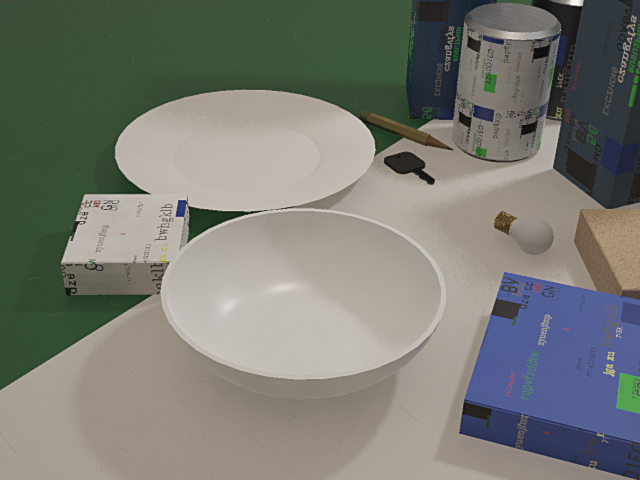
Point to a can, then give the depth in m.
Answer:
[504,81], 0.691 m

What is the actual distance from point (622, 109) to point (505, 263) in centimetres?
14.0

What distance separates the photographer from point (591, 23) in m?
0.648

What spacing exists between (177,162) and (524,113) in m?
0.276

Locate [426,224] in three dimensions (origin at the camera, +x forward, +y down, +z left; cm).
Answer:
(65.4, -1.1, -7.7)

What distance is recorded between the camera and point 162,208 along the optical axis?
24.25 inches

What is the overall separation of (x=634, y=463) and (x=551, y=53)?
34.9cm

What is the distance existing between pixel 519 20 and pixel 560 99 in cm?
11.6

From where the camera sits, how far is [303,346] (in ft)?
1.747

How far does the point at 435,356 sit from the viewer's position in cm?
53.4

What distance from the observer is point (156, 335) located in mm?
545

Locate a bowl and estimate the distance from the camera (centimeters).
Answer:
[303,301], 56.8 centimeters

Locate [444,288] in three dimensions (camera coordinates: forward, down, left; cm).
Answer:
(51.3, 2.8, -7.1)

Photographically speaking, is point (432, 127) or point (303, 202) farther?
point (432, 127)

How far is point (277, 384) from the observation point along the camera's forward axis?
0.453m

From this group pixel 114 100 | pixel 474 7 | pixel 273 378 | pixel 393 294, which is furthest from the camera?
pixel 114 100

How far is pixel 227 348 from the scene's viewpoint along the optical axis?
1.729 ft

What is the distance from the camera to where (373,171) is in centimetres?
71.8

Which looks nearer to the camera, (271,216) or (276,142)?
(271,216)
